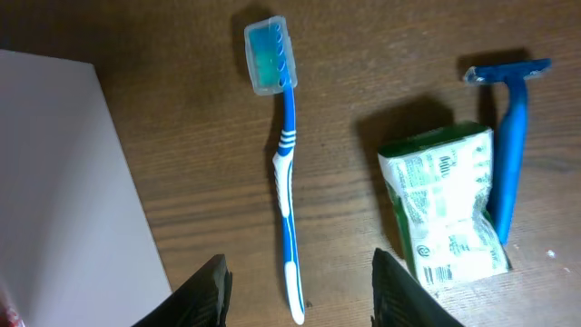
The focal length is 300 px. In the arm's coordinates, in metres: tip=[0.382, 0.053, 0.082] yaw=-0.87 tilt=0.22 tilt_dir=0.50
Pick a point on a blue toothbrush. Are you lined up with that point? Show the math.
Blue toothbrush: pixel (286, 173)
Going straight down, the gripper lands at: (282, 193)
Gap right in the image: about 0.001 m
Gap up in the image: about 0.012 m
Image right, in the arm's axes = (cos(yaw), sin(yaw)) = (cos(-0.87), sin(-0.87)) = (0.645, -0.764)
Image up, in the arm's axes = (-sin(yaw), cos(yaw)) = (0.764, 0.645)
Move = gap right * image right + gap up * image up = 0.001 * (0.645, -0.764) + 0.012 * (0.764, 0.645) = (0.010, 0.007) m
Target = tip + move = (0.382, 0.053) + (0.010, 0.007) = (0.392, 0.060) m
Length of the move = sqrt(0.010^2 + 0.007^2) = 0.012 m
Lined up (within 0.02 m)? 0.012 < 0.02, so yes
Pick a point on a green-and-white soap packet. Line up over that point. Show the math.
Green-and-white soap packet: pixel (445, 213)
Going straight down, the gripper lands at: (282, 193)
Gap right in the image: about 0.086 m
Gap up in the image: about -0.006 m
Image right, in the arm's axes = (cos(yaw), sin(yaw)) = (cos(-0.87), sin(-0.87)) = (0.645, -0.764)
Image up, in the arm's axes = (-sin(yaw), cos(yaw)) = (0.764, 0.645)
Move = gap right * image right + gap up * image up = 0.086 * (0.645, -0.764) + (-0.006) * (0.764, 0.645) = (0.051, -0.070) m
Target = tip + move = (0.382, 0.053) + (0.051, -0.070) = (0.433, -0.017) m
Length of the move = sqrt(0.051^2 + (-0.070)^2) = 0.087 m
Lined up before the move (within 0.02 m)? 0.087 >= 0.02, so no
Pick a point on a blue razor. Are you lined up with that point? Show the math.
Blue razor: pixel (507, 154)
Going straight down, the gripper lands at: (282, 193)
Gap right in the image: about 0.129 m
Gap up in the image: about 0.024 m
Image right, in the arm's axes = (cos(yaw), sin(yaw)) = (cos(-0.87), sin(-0.87)) = (0.645, -0.764)
Image up, in the arm's axes = (-sin(yaw), cos(yaw)) = (0.764, 0.645)
Move = gap right * image right + gap up * image up = 0.129 * (0.645, -0.764) + 0.024 * (0.764, 0.645) = (0.102, -0.083) m
Target = tip + move = (0.382, 0.053) + (0.102, -0.083) = (0.484, -0.030) m
Length of the move = sqrt(0.102^2 + (-0.083)^2) = 0.132 m
Lined up (within 0.02 m)? 0.132 >= 0.02, so no
